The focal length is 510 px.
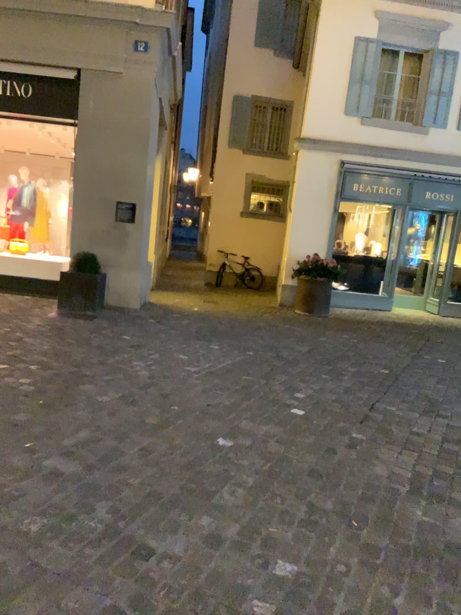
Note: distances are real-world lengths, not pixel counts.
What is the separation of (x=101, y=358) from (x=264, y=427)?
1.81m

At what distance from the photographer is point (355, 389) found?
4.47 m

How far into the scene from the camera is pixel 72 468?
2594 mm

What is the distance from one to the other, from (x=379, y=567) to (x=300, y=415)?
1.63 meters

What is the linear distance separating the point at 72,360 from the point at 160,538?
2546 mm

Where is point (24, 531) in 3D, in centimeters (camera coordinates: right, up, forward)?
(-84, -94, 209)

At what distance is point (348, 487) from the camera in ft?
8.80

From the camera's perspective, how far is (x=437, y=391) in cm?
459

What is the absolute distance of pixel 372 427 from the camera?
3570 mm

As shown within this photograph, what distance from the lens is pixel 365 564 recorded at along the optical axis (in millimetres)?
2076

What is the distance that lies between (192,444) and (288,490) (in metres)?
0.67

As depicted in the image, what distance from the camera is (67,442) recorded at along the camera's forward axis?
9.46 feet

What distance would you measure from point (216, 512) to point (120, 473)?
0.56 metres

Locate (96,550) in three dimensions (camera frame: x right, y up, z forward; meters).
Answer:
(-0.52, -0.97, 2.00)

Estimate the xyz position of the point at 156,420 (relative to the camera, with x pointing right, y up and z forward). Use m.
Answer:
(-0.47, -0.77, 3.31)

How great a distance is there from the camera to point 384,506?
2.52 meters

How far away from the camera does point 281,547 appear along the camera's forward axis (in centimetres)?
213
